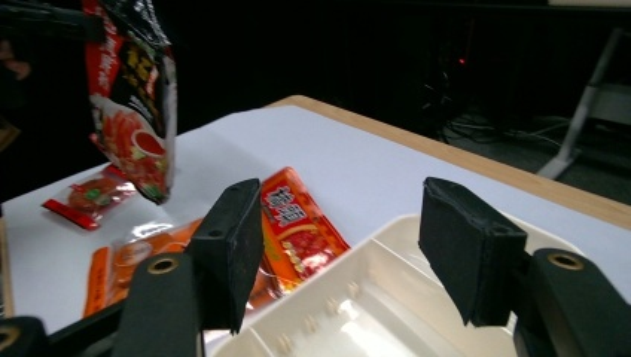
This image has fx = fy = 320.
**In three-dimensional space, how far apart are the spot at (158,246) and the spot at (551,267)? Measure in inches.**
14.1 in

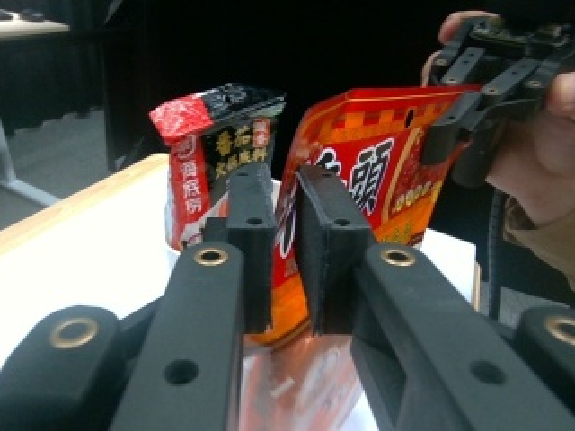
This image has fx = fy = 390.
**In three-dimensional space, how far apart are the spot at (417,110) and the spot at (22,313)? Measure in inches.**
16.1 in

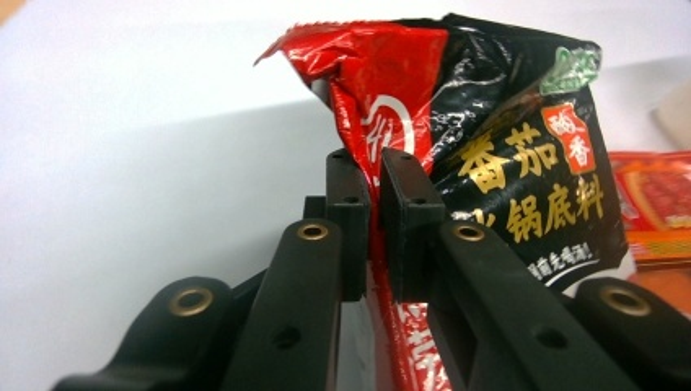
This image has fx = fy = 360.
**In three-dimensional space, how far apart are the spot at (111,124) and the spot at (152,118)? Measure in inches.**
0.7 in

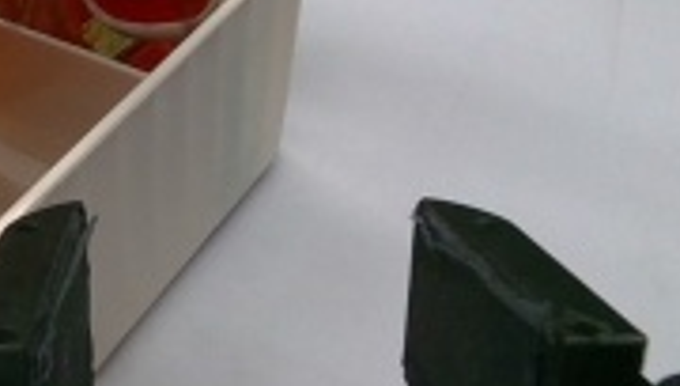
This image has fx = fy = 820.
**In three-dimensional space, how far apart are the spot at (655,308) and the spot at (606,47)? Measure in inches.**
5.1 in

